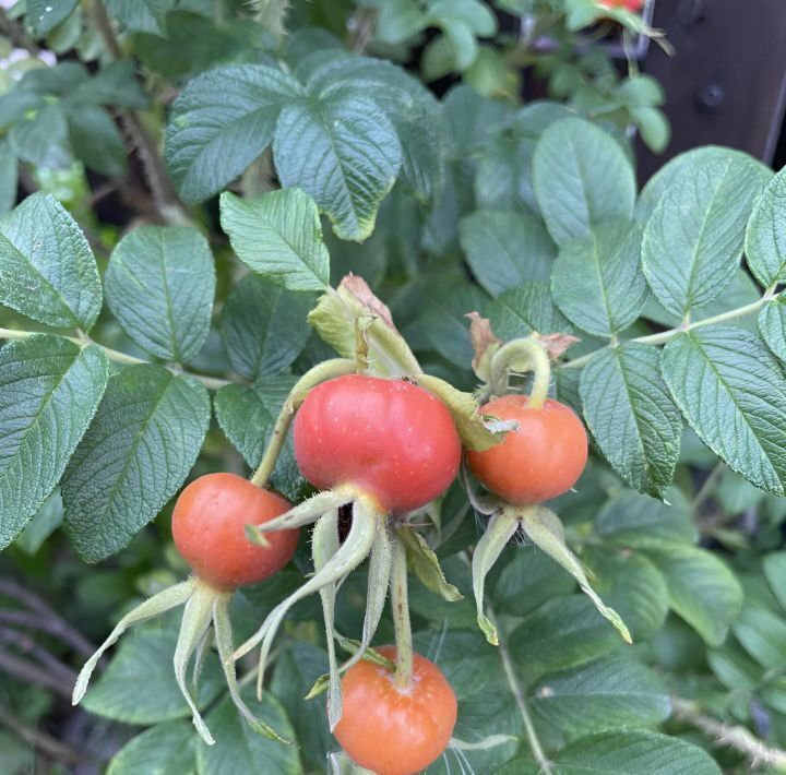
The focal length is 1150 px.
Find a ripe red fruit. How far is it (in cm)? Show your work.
Location: (377, 440)
Endpoints: (296, 416), (460, 462)
Apparent span = √((460 − 296)² + (462 − 416)²) = 170 px
Actual span ≈ 2.5 cm
Depth = focal length × actual span / apparent span = 1150 × 2.5 / 170 = 16.9 cm
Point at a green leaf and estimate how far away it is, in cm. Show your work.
Location: (132, 456)
Endpoints: (80, 555), (178, 378)
Apparent span = √((178 − 80)² + (555 − 378)²) = 202 px
Actual span ≈ 3.4 cm
Depth = focal length × actual span / apparent span = 1150 × 3.4 / 202 = 19.4 cm
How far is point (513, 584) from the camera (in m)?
0.238
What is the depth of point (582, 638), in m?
0.225
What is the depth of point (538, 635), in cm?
23.0
